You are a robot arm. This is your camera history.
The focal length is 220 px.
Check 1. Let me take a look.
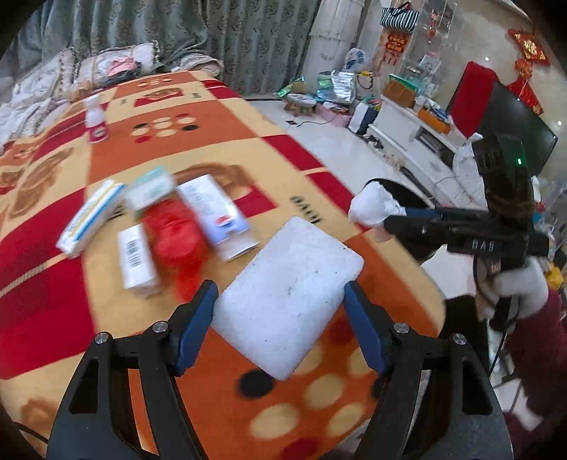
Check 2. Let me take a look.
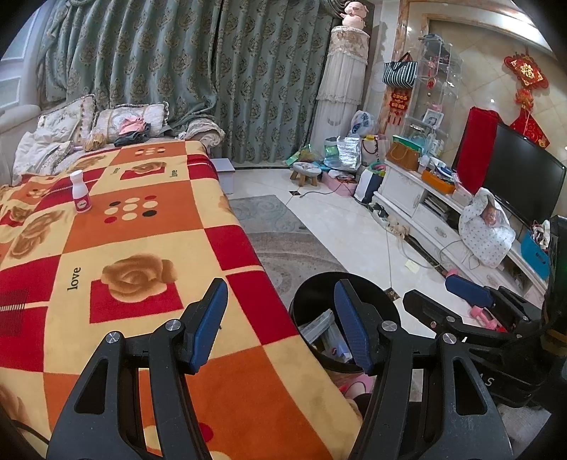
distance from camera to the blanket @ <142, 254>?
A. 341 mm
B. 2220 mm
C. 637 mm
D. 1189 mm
A. 341 mm
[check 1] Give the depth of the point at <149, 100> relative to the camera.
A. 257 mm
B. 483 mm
B. 483 mm
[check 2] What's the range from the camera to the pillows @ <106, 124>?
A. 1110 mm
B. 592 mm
A. 1110 mm
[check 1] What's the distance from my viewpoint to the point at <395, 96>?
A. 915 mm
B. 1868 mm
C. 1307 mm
C. 1307 mm
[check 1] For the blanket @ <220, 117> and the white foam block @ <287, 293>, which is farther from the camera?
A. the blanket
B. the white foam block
A. the blanket
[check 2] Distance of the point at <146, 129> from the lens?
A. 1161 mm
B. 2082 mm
A. 1161 mm
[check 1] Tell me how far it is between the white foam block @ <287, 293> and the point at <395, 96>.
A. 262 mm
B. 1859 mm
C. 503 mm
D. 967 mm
B. 1859 mm
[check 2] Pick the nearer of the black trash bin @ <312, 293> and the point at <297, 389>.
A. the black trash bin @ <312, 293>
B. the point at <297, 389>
B. the point at <297, 389>
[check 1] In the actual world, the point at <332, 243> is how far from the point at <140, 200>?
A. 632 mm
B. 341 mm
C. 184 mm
C. 184 mm
